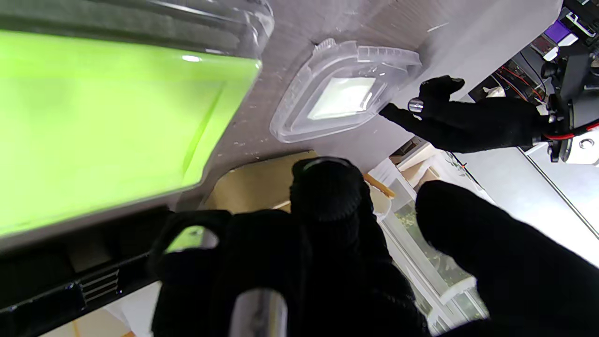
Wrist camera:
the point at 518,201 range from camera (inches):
81.2
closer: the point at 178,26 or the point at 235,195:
point at 178,26
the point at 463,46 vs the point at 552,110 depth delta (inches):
3.7
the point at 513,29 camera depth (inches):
17.5
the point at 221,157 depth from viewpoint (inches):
9.2
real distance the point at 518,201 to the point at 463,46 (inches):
91.2
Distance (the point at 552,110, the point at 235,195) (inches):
13.7
